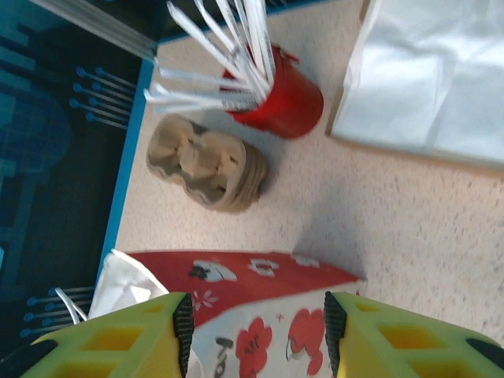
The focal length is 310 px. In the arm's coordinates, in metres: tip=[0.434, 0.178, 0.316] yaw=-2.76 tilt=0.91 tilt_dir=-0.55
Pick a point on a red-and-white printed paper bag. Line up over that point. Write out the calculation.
Red-and-white printed paper bag: pixel (257, 302)
Spot straight below the gripper: (431, 274)
Gap right in the image: about -0.080 m
Gap up in the image: about -0.013 m
Image right, in the arm's axes = (cos(yaw), sin(yaw)) = (cos(-2.76), sin(-2.76)) = (-0.928, -0.372)
Image up, in the arm's axes = (-sin(yaw), cos(yaw)) = (0.372, -0.928)
Move = gap right * image right + gap up * image up = -0.080 * (-0.928, -0.372) + (-0.013) * (0.372, -0.928) = (0.069, 0.042) m
Goal = tip + move = (0.434, 0.178) + (0.069, 0.042) = (0.503, 0.220) m
Length of the move = sqrt(0.069^2 + 0.042^2) = 0.081 m
Lined up before the move (within 0.02 m)? 0.081 >= 0.02, so no
